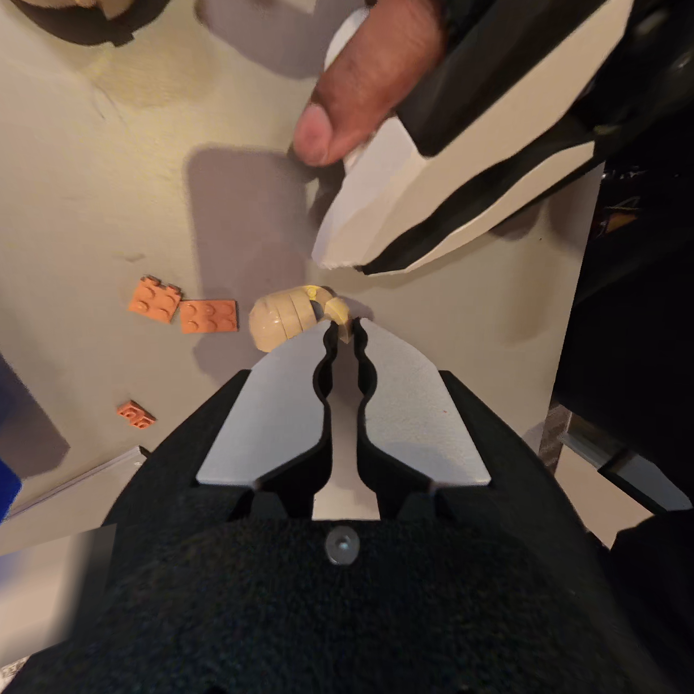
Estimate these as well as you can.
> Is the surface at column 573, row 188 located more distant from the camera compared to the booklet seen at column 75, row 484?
Yep.
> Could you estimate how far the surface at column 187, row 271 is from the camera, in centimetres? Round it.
About 13 cm.
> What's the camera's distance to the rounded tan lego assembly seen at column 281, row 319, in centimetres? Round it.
About 14 cm.
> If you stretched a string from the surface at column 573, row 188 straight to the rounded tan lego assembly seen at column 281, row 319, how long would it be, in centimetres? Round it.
About 20 cm.
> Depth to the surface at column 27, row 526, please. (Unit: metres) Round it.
About 0.16 m.
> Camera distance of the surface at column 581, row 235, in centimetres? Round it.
About 21 cm.
